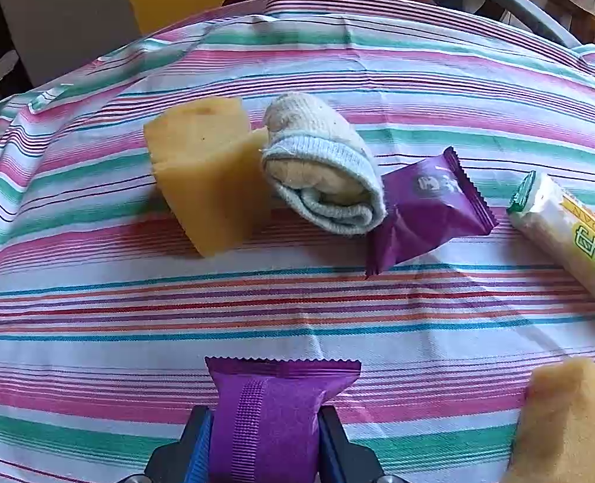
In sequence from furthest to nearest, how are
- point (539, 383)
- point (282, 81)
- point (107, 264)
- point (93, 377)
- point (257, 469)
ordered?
point (282, 81) → point (107, 264) → point (93, 377) → point (539, 383) → point (257, 469)

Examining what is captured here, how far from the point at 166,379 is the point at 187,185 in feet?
0.285

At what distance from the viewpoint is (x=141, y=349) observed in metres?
0.153

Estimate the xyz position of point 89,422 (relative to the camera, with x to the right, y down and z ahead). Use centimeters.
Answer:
(-9.7, 8.0, 13.2)

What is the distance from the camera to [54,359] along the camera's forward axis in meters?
0.151

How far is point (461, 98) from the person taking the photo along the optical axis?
248 mm

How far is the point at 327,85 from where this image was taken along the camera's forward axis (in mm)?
260

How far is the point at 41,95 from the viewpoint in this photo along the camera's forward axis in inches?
12.62

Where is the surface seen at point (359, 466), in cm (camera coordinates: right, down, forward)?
(1.7, 5.5, 7.7)

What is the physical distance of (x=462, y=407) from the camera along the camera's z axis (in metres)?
0.130

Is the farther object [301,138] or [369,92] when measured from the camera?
[369,92]

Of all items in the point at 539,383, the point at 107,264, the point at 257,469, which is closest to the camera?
the point at 257,469

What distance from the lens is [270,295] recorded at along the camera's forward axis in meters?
0.165

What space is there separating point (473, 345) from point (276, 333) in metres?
0.090

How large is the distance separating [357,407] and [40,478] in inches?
6.17

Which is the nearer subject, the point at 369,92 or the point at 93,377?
the point at 93,377

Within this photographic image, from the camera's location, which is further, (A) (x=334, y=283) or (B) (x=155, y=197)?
(B) (x=155, y=197)

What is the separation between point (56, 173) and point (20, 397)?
174 millimetres

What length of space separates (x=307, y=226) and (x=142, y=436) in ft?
0.422

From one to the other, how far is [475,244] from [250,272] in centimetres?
11.8

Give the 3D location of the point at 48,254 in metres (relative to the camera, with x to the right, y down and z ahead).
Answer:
(-0.156, 0.001, 0.191)

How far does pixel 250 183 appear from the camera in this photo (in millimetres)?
161

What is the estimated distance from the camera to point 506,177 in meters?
0.202
